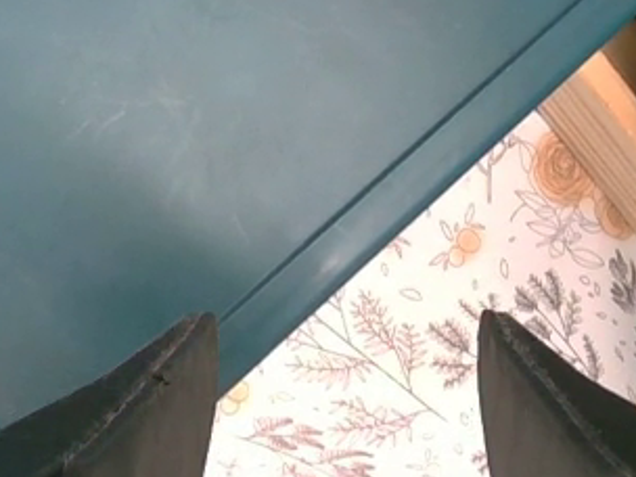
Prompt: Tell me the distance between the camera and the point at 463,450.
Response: 0.404 m

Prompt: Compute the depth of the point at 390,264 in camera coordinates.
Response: 0.387 m

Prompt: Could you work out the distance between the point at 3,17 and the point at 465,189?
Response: 0.253 m

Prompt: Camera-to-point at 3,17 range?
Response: 0.188 m

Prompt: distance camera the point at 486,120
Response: 0.218 m

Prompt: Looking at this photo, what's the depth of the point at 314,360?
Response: 0.380 m

